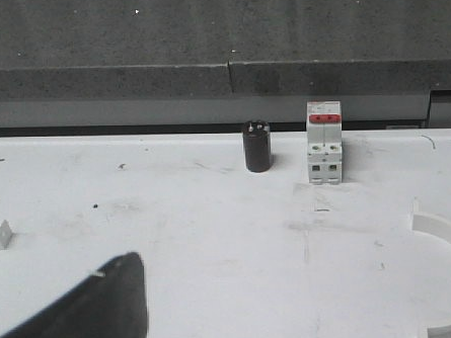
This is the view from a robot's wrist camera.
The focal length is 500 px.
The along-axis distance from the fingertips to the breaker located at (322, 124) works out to 37.6 centimeters.
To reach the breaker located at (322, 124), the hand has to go right.
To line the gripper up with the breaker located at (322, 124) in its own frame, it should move 1.9 centimeters right and 7.8 centimeters down.
